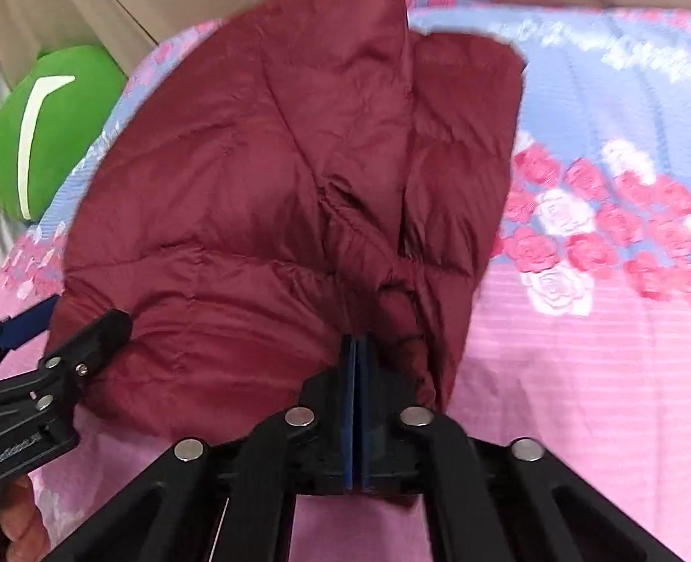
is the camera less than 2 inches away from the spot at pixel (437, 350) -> No
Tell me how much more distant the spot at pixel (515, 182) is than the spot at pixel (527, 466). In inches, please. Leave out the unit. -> 5.7
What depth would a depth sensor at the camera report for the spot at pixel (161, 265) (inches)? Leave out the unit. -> 5.9
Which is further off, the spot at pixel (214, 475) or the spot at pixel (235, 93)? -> spot at pixel (235, 93)
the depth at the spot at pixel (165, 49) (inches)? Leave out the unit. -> 15.0
